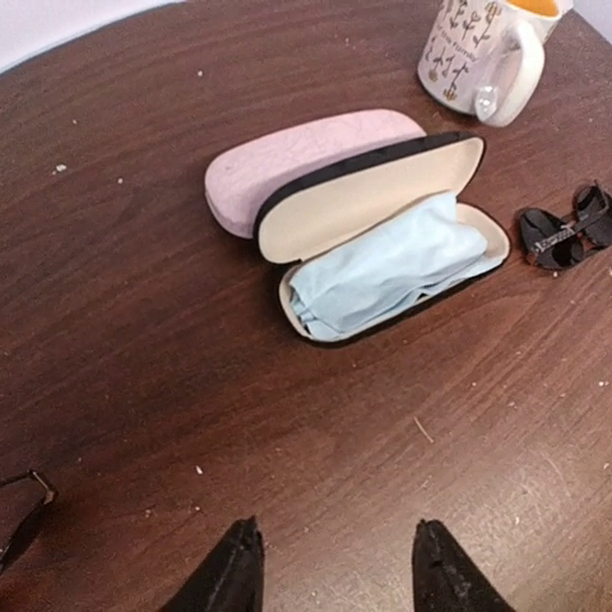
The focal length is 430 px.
Left or right: where is the light-blue cloth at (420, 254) relative to the jaws?
Right
To aim at the pink case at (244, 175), must I shift up or down in what my camera sees?
Up
For the pink case, what's the left/right correction for the gripper (centimeters)? No need to be exact.
5 centimeters left
